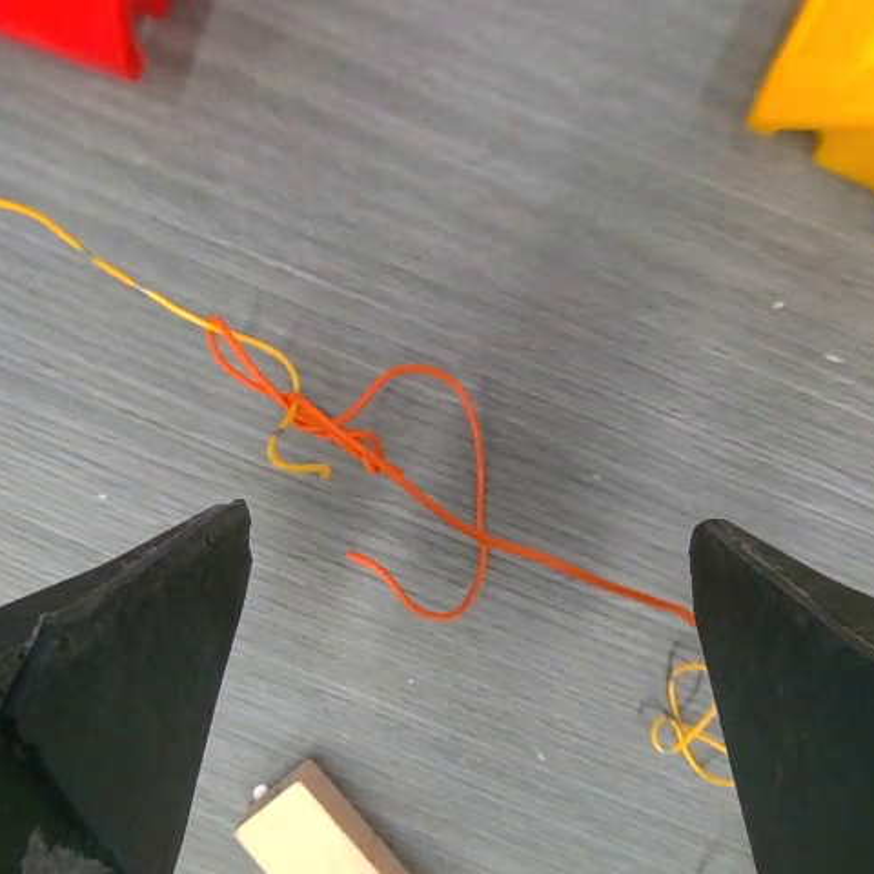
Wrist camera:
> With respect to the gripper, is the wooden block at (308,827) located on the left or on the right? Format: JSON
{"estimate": "left"}
